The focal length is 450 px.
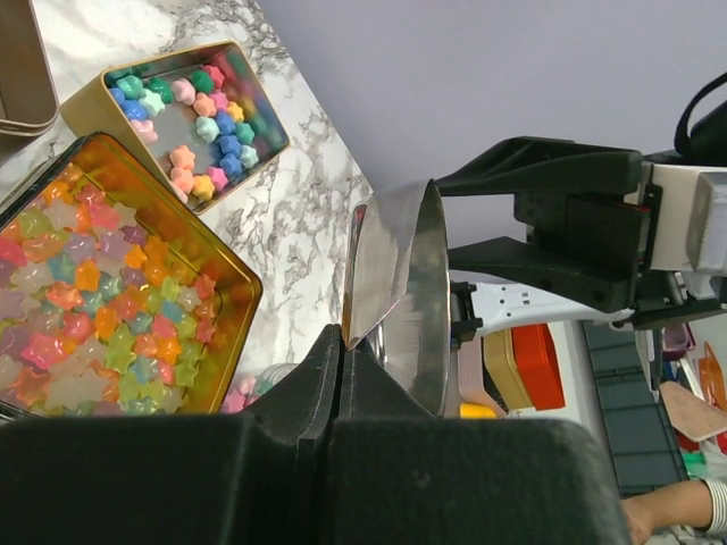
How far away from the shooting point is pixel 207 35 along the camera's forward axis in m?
0.483

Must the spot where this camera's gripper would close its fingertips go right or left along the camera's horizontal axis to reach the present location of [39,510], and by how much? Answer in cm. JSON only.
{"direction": "left", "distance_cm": 1.6}

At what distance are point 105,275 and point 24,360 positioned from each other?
7.3cm

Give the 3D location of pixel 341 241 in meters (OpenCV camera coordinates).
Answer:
(-0.036, -0.052, 0.634)

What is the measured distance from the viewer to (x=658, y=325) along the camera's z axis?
53.2 cm

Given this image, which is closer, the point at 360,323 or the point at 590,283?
the point at 360,323

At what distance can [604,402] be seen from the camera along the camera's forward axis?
2.113 metres

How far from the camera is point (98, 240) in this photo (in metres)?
0.304

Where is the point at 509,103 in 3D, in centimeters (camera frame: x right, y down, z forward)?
(22.1, -26.9, 68.3)

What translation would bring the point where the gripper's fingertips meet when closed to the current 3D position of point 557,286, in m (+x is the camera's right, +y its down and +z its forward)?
(0.125, -0.013, 0.126)

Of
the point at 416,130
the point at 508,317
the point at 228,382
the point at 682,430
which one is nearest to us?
the point at 228,382

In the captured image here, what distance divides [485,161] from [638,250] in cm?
10.9

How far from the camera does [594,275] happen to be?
26.0 centimetres

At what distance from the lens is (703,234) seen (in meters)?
0.203

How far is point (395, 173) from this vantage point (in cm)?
80.3

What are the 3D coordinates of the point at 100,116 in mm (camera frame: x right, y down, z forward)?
(-186, -113, 308)

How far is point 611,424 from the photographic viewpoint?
2046 mm

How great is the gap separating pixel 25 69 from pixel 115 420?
1.056 ft

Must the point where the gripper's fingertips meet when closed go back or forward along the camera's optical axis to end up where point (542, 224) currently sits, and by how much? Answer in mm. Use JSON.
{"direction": "forward", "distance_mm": 153}

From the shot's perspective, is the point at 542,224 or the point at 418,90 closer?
the point at 542,224

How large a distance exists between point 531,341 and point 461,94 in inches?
19.19

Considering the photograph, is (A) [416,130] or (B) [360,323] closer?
(B) [360,323]

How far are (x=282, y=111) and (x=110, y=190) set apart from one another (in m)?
0.313

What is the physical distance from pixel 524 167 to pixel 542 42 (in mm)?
470

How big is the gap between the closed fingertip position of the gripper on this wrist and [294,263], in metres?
0.380

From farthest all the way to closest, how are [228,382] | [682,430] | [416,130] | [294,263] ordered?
1. [682,430]
2. [416,130]
3. [294,263]
4. [228,382]

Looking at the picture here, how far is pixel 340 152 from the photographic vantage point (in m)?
0.701
